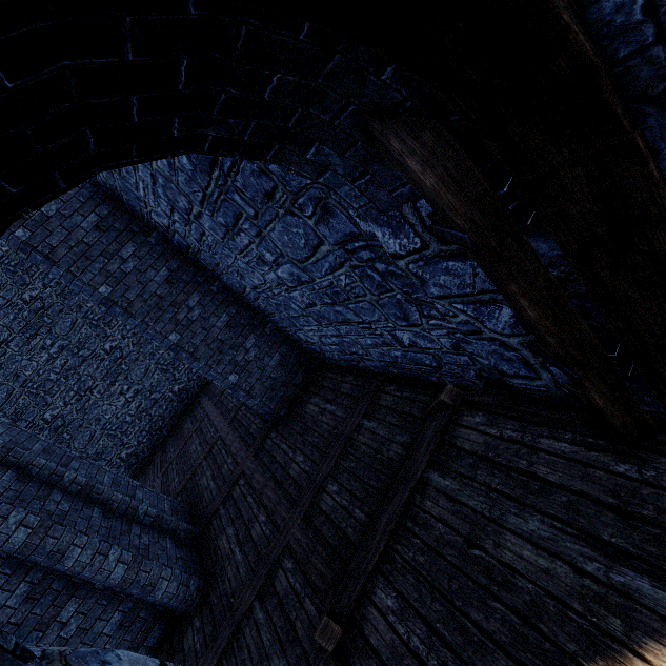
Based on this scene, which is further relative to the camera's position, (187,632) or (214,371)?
(214,371)

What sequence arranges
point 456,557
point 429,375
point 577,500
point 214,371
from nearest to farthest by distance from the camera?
1. point 577,500
2. point 456,557
3. point 429,375
4. point 214,371

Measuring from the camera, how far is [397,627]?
2747 millimetres

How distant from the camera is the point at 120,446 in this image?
15.3 m

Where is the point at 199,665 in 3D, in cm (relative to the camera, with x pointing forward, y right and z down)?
(486, -192, 478)

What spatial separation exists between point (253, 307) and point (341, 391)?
277 cm

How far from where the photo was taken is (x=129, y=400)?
1542cm

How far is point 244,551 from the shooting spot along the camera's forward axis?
5.84m

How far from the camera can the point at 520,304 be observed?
180 cm

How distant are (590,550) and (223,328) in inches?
267

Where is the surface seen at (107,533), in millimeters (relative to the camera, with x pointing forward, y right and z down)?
(5755, -3840, 3429)

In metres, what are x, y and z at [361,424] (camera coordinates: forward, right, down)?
(5.64, 0.48, 1.53)

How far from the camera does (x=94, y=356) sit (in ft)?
48.5

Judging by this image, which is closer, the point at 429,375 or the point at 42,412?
the point at 429,375

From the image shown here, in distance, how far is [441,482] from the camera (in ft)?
10.8

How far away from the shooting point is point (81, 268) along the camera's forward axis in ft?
20.4

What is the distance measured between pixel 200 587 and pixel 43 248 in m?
6.64

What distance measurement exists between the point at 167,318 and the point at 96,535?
12.8ft

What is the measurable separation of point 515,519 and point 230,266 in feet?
17.3

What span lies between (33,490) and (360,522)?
5458 millimetres

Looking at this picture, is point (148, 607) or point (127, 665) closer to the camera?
point (127, 665)

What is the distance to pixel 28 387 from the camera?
45.1 feet

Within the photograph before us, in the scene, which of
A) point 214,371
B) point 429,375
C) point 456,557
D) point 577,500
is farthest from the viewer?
point 214,371
